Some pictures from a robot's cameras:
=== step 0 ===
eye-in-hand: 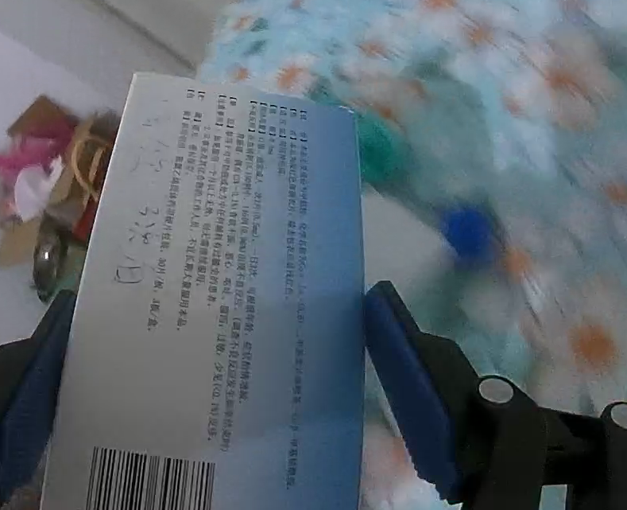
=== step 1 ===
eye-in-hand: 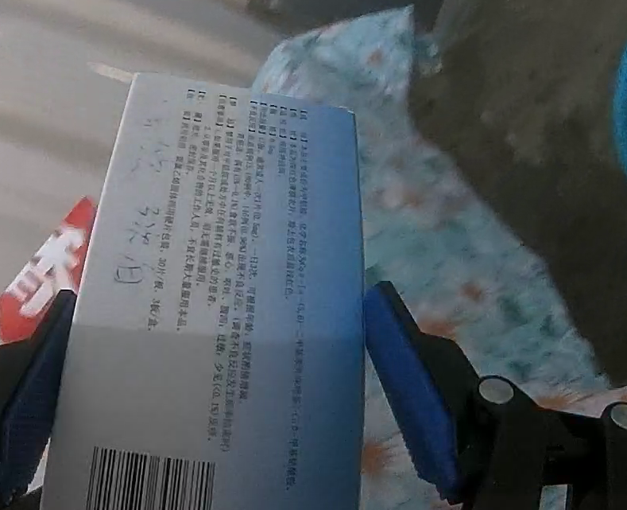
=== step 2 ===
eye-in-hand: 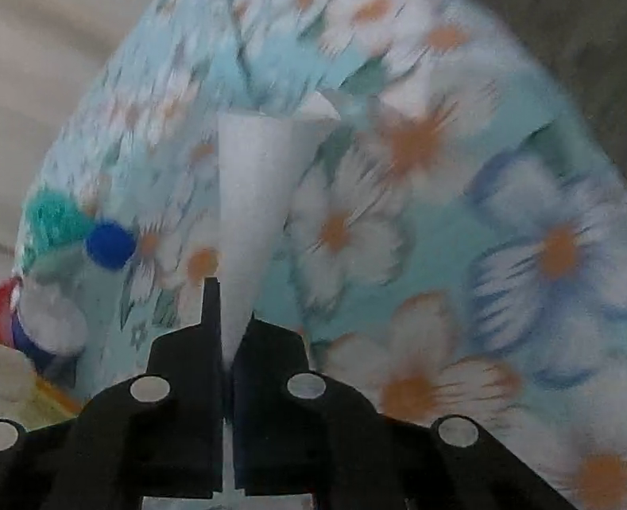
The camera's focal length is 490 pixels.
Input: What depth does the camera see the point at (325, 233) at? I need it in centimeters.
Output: 20.5cm
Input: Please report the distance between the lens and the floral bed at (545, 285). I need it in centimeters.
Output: 13.6cm
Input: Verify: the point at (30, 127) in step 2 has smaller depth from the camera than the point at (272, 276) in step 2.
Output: nope
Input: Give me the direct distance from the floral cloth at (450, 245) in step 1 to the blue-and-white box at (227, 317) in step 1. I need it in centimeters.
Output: 27.7cm
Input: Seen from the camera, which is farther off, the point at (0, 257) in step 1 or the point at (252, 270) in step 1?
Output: the point at (0, 257) in step 1
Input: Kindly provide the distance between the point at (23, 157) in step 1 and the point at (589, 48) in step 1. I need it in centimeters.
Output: 150.0cm
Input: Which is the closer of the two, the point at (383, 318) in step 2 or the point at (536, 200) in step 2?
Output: the point at (536, 200) in step 2
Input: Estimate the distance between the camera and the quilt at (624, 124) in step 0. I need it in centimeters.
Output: 21.1cm
